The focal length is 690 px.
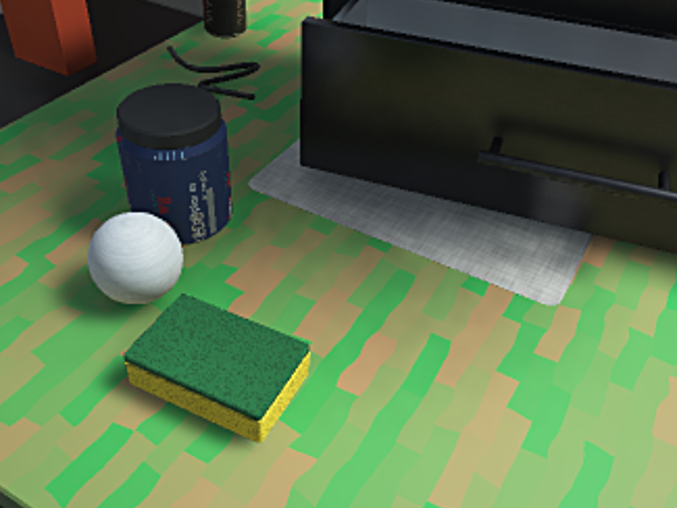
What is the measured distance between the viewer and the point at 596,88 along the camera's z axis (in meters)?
0.513

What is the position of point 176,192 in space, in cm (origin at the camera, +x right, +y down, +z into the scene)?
(-12.3, -4.6, 52.4)

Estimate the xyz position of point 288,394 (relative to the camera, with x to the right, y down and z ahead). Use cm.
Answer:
(-3.2, 9.1, 44.3)

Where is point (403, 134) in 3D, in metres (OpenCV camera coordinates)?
(0.054, -0.100, 0.588)

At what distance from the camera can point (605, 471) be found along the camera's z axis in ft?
1.393

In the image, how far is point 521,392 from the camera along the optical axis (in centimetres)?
46.8

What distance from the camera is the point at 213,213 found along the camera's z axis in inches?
21.81

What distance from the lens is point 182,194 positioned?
0.526 metres

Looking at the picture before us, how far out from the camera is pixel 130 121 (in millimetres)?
504

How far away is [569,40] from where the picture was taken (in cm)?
65.3

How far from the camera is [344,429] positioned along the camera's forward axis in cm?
43.8

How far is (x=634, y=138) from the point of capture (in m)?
0.526
